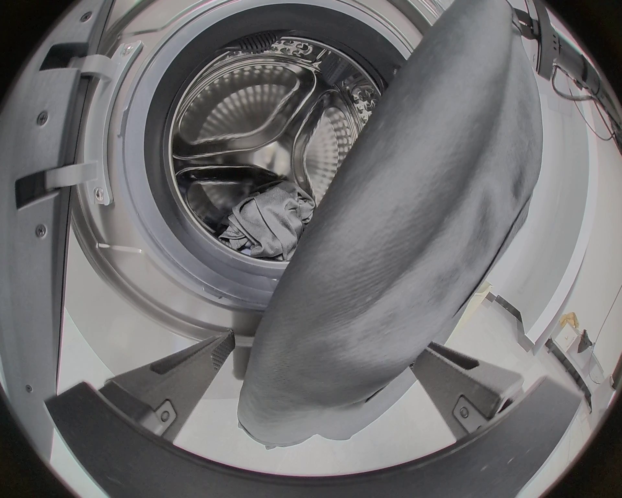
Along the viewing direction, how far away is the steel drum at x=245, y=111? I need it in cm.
The range from the camera to the steel drum at x=245, y=111 is 28.9 cm.
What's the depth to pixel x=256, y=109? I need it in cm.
Pixel x=256, y=109 has a depth from the camera of 29.2 cm.
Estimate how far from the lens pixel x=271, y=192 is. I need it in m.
From where the picture was taken, pixel x=271, y=192 is about 0.272 m away.
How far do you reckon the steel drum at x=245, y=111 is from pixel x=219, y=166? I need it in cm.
The actual distance between the steel drum at x=245, y=111 and pixel x=219, y=166 is close to 13.6 cm.
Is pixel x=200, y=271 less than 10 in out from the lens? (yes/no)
Yes.
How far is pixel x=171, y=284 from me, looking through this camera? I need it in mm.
The z-distance from the camera to pixel x=171, y=284 is 122 mm.
